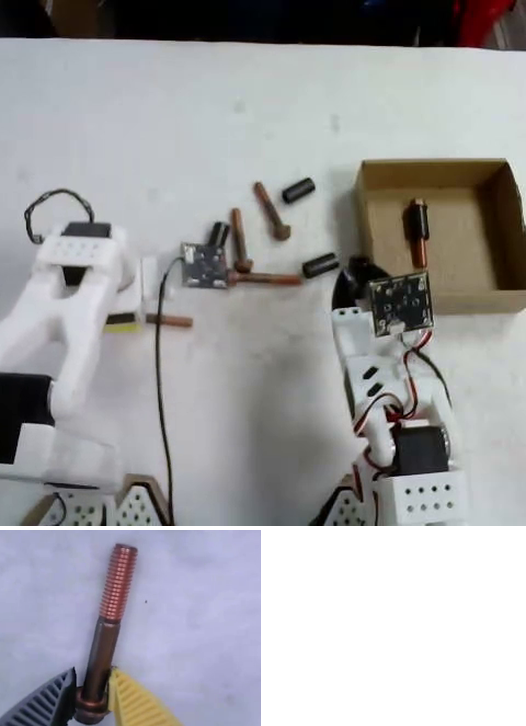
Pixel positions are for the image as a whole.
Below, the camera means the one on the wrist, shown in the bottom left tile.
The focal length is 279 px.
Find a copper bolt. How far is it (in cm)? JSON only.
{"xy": [107, 626], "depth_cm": 11.4}
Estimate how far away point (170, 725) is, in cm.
9.4
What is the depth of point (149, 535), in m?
0.113
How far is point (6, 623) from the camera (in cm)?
13.4
